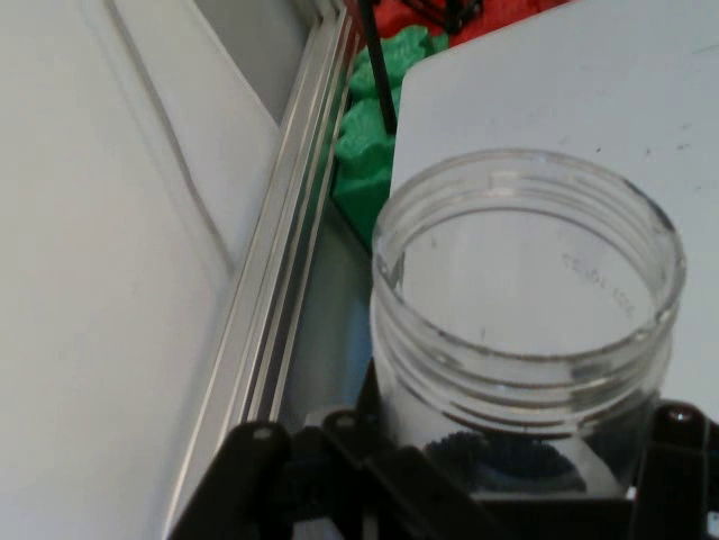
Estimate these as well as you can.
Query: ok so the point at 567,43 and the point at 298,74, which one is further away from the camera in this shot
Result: point at 298,74
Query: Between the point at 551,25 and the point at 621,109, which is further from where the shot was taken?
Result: point at 551,25
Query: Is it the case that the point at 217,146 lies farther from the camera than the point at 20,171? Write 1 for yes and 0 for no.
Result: 1
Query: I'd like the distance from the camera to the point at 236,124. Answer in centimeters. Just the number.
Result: 81.0
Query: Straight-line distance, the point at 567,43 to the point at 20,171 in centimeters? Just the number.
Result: 51.3
